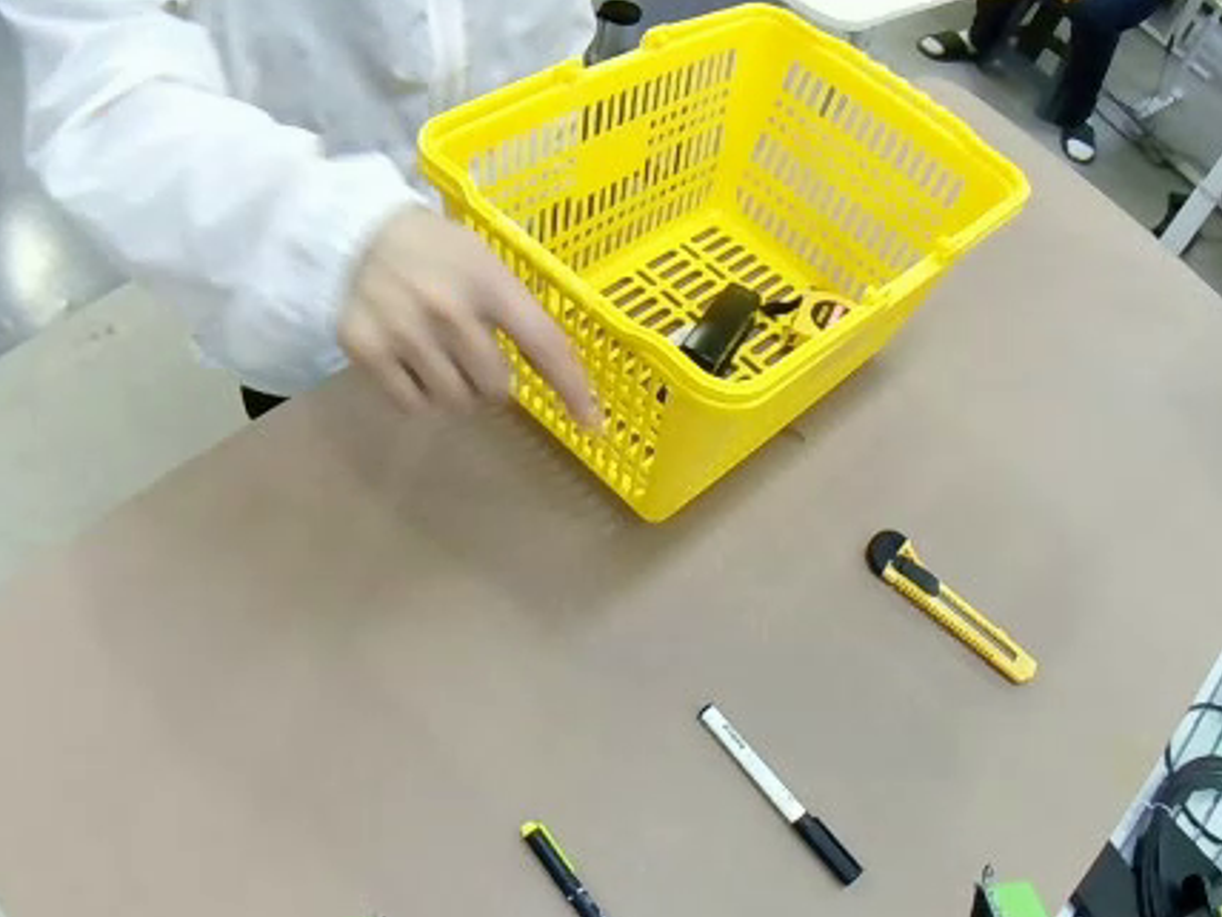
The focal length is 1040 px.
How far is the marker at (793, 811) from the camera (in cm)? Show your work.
Physical span ~ 13.5 cm
Edge pixels: (702, 710), (853, 877)
Span in the image = sqrt((853 - 702)**2 + (877 - 710)**2) = 225 px
Distance from the camera = focal length * physical span / span in the image = 1040 * 13.5 / 225 = 62.4 cm
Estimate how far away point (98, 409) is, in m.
1.68
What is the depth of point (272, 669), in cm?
58.6
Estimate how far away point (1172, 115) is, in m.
2.93
